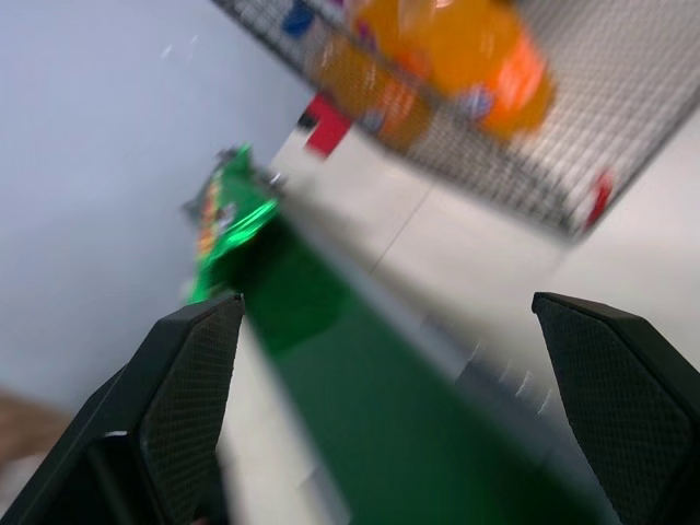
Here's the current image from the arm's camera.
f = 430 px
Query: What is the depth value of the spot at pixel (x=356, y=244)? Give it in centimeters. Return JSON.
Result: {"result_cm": 40.6}
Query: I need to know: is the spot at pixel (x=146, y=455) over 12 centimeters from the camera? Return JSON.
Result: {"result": false}
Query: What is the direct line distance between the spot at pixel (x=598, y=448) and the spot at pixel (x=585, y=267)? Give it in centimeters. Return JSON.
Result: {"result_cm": 17.9}
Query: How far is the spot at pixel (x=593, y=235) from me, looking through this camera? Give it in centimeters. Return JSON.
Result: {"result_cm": 23.9}
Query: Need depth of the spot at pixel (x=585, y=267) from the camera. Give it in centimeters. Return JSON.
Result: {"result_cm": 23.3}
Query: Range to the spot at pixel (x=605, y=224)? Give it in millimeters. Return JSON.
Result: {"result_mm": 237}
